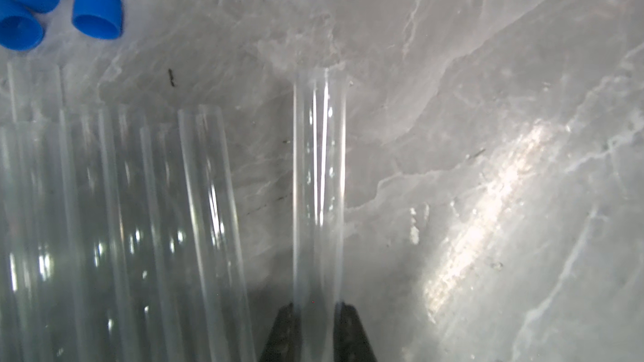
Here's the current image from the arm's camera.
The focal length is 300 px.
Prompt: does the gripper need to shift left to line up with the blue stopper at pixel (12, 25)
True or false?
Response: True

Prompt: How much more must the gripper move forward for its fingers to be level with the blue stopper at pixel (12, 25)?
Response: Approximately 0.065 metres

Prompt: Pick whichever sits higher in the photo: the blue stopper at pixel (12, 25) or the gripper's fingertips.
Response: The blue stopper at pixel (12, 25)

